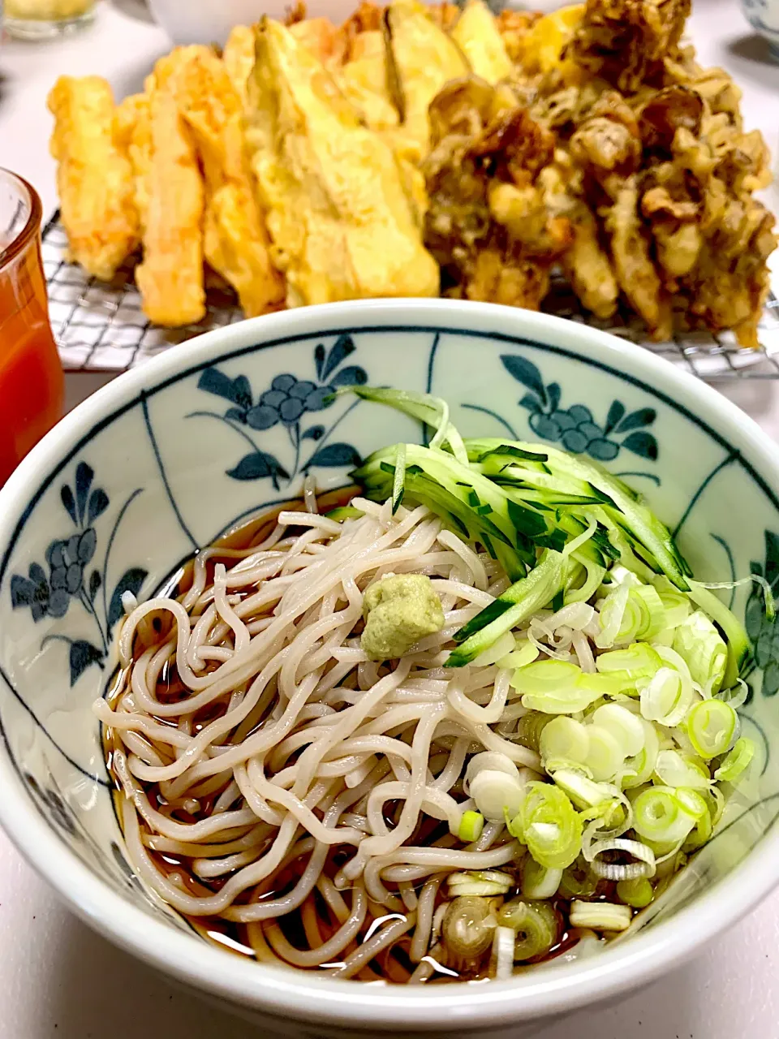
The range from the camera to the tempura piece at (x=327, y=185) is 0.349 meters.
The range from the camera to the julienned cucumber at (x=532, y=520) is 0.248 meters.
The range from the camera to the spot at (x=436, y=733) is 0.240 meters.
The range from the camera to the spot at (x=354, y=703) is 0.242 meters.
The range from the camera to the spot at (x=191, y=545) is 0.278 meters.
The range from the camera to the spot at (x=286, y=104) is 0.359 meters.
